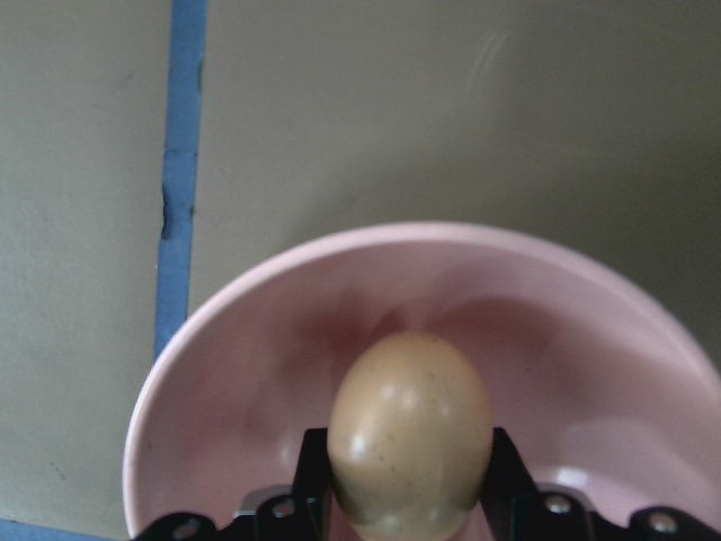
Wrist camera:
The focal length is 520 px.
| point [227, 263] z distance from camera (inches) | 6.3 |
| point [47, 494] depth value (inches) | 7.4 |
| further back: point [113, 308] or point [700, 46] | point [113, 308] |
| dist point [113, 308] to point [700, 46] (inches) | 7.3 |
